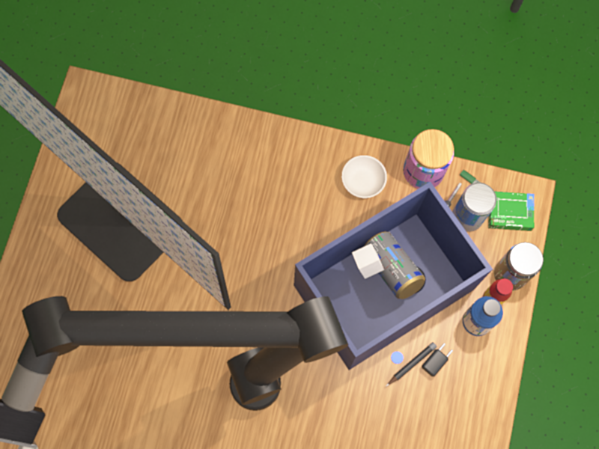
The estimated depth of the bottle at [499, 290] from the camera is 176 cm.
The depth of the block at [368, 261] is 173 cm.
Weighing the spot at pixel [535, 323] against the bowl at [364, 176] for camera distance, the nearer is the bowl at [364, 176].
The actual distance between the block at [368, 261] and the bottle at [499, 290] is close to 26 cm.
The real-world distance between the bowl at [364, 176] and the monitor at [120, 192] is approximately 58 cm.
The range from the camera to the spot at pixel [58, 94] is 272 cm.
